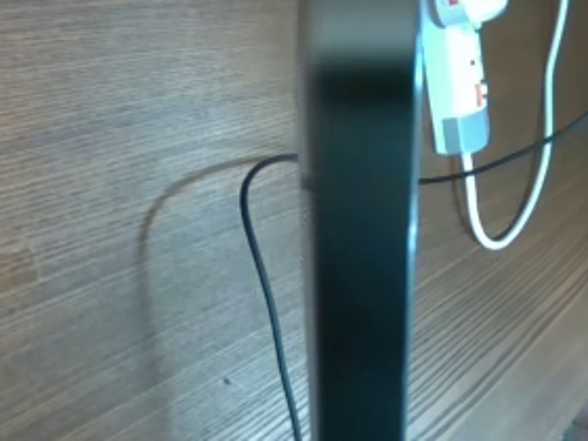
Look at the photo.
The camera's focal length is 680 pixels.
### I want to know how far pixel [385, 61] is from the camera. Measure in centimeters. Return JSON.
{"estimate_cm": 5.1}

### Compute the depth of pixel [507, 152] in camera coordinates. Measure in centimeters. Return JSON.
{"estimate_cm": 63.3}

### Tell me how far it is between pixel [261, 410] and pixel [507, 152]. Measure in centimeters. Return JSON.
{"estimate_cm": 35.9}

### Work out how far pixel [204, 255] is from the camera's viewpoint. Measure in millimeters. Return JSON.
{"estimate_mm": 387}

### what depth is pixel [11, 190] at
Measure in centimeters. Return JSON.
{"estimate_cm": 31.4}

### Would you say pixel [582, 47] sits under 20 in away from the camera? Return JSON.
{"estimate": false}

